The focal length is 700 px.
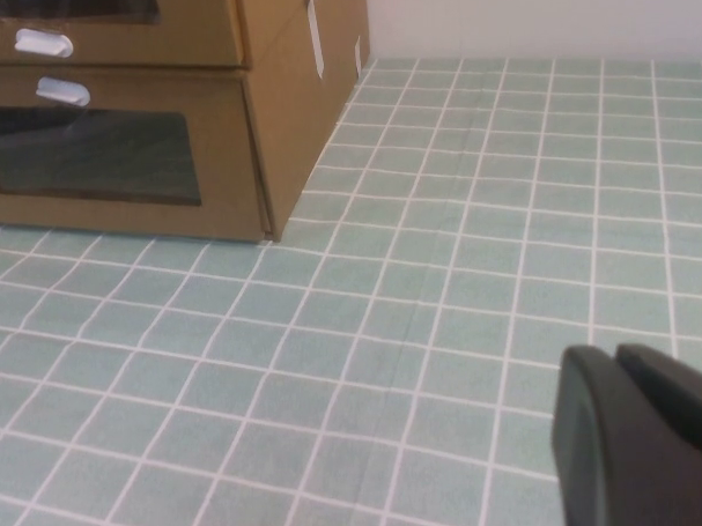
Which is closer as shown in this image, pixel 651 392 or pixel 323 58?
pixel 651 392

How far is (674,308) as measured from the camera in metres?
0.461

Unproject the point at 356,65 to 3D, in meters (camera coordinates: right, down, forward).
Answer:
(0.006, -0.213, 0.755)

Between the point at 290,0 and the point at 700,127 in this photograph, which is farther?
the point at 700,127

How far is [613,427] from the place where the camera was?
68 mm

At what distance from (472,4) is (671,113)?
237mm

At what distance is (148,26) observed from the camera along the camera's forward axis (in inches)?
17.53

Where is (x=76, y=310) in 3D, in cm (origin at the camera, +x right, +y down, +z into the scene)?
(-20.1, 3.5, 51.1)

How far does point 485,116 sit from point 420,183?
0.130 m

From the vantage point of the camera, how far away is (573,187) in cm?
57.7

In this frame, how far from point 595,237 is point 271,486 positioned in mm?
301

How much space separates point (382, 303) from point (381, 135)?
23.9 centimetres

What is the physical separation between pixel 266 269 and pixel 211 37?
173 millimetres

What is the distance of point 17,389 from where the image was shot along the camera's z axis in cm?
45.5

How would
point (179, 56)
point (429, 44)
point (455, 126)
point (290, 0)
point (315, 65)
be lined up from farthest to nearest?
point (429, 44)
point (455, 126)
point (315, 65)
point (290, 0)
point (179, 56)

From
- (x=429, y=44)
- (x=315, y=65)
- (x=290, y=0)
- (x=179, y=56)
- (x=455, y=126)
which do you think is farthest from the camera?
(x=429, y=44)

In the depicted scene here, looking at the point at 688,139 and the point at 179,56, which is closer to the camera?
the point at 179,56

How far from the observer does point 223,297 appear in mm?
508

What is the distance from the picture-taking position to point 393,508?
14.41 inches

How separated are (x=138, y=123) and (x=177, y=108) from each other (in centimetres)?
3.8

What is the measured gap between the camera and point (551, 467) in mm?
377

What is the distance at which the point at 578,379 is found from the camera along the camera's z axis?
0.098 meters

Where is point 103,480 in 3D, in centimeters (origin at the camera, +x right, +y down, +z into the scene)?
(-13.9, 12.3, 39.4)
